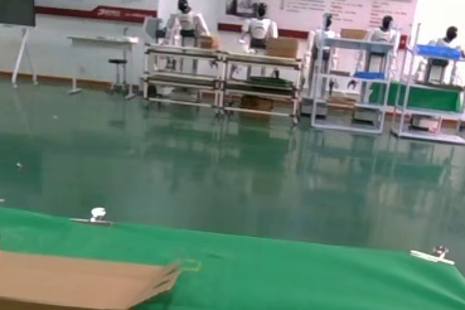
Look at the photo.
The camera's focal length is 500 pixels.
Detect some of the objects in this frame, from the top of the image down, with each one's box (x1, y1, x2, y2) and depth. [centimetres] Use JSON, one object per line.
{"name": "white desk", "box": [68, 35, 139, 95], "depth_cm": 622.0}
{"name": "metal rack", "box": [310, 35, 396, 135], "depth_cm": 619.2}
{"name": "metal rack", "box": [142, 45, 226, 110], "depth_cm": 621.3}
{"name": "metal rack", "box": [221, 53, 304, 125], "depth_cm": 607.3}

